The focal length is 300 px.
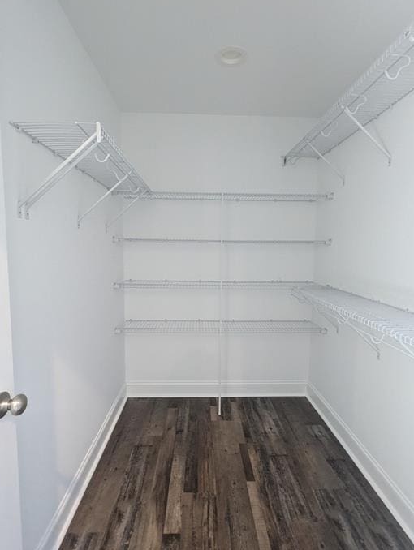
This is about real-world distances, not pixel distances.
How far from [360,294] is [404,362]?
539mm

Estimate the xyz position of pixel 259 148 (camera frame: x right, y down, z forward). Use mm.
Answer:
(452, -1083, 2625)

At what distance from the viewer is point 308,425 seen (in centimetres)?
237

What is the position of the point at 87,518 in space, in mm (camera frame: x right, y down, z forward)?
(-615, 1255, 1545)

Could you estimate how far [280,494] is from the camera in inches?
66.9

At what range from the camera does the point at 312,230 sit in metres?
2.73

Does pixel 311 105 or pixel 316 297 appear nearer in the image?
pixel 316 297

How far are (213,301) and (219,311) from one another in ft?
0.35

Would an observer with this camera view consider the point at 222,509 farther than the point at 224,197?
No

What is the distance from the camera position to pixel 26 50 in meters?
1.19

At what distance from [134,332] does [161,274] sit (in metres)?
0.58

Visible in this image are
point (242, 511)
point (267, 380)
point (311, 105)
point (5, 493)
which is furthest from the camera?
point (267, 380)

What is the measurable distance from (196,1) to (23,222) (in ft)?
4.09

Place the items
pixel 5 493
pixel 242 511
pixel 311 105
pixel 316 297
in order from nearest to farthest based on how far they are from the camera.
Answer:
pixel 5 493 → pixel 242 511 → pixel 316 297 → pixel 311 105

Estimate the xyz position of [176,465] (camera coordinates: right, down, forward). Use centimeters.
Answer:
(-19, 122, 192)

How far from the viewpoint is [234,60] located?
182 centimetres

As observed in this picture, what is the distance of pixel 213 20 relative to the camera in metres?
1.50

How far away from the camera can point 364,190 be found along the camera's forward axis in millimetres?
1978

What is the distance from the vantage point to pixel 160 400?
273 centimetres

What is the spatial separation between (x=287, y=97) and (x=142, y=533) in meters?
2.84

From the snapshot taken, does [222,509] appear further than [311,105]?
No

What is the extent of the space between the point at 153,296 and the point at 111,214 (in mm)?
797

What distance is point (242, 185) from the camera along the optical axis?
2.65 m
